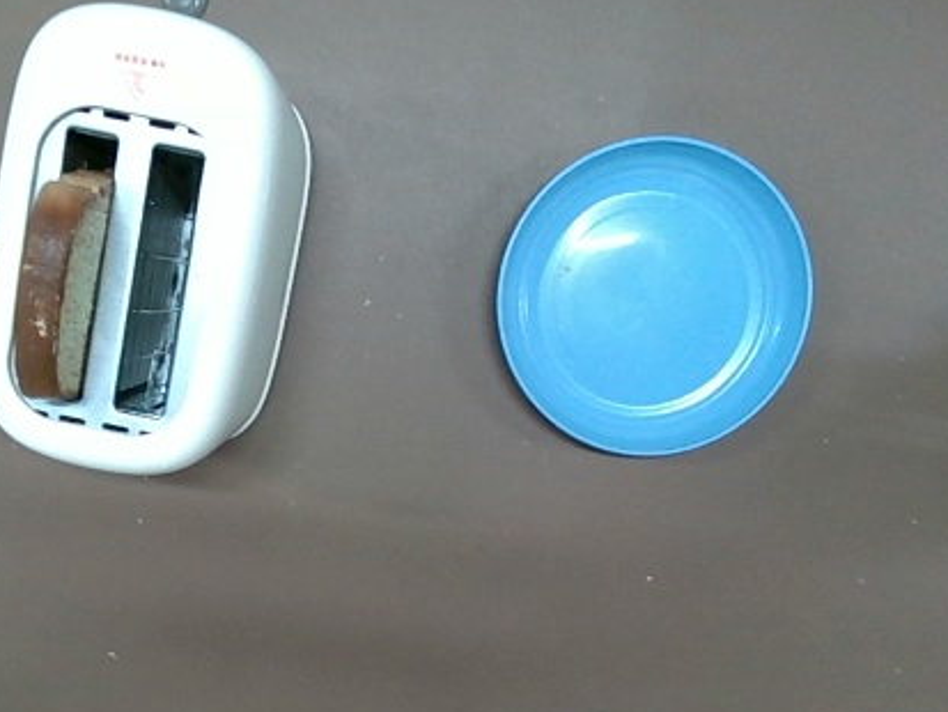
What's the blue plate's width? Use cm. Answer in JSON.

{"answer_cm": 19.6}

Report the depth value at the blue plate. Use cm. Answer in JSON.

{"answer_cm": 56.6}

